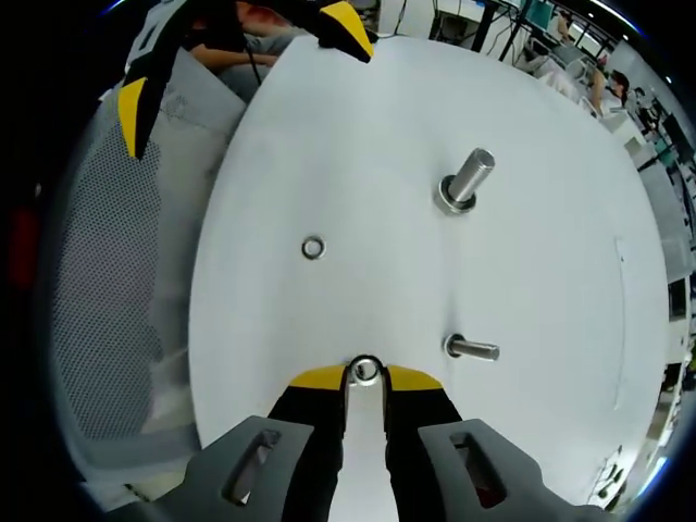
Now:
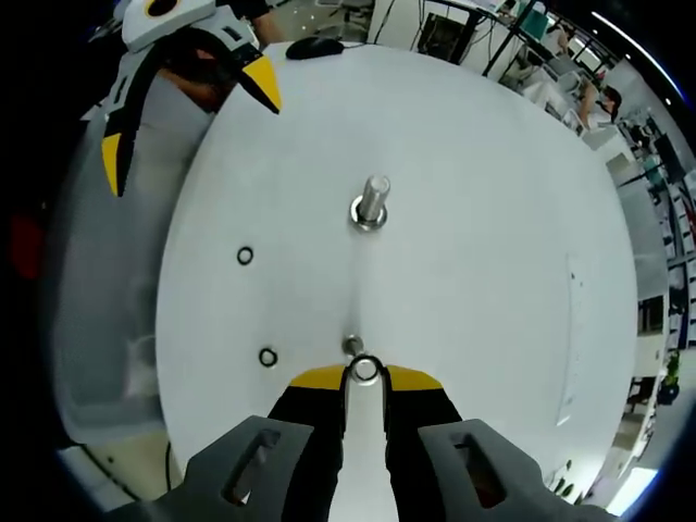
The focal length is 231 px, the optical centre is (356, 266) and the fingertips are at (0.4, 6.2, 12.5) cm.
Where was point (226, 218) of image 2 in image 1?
[283, 205]
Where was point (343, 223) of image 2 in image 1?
[428, 206]
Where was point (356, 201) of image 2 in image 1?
[442, 181]
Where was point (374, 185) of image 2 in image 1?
[480, 159]
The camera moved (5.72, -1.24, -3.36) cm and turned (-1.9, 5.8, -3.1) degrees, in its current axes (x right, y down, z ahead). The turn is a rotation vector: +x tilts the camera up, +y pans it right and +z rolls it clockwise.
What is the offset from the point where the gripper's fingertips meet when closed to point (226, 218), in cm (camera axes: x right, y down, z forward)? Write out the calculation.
In image 1: (283, 205)
Lens distortion: too large to triangulate
Estimated depth: about 21.3 cm
Right of the camera: about -13.7 cm
Down from the camera: about -5.1 cm
Offset = (right, down, depth) - fingertips = (-13.7, -5.1, 21.3) - (0.4, 6.2, 12.5) = (-14.1, -11.3, 8.8) cm
Between the fingers? no
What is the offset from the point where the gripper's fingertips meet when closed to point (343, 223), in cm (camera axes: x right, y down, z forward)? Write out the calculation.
In image 1: (428, 206)
Lens distortion: small
Corrected for the turn = (428, 206) rotated by (1.9, -5.8, 3.1) degrees = (407, 203)
Parallax in x = 407 - 343 = 64 px
Pixels from centre = 407 - 356 = 51 px
Depth = (focal length * move right - pixels from centre * move ahead) / parallax = (231 * 5.72 - 51 * (-3.36)) / 64 = (1321.32 - (-171.36)) / 64 = 1492.68 / 64 = 23.3 cm
Right of the camera = (x - centre x) * depth / focal length = (343 - 356) * 23.3 / 231 = -1.3 cm
Down from the camera = (y - centre y) * depth / focal length = (223 - 266) * 23.3 / 231 = -4.3 cm
Offset = (right, down, depth) - fingertips = (-1.3, -4.3, 23.3) - (0.4, 6.2, 12.5) = (-1.7, -10.5, 10.8) cm
Between the fingers? no
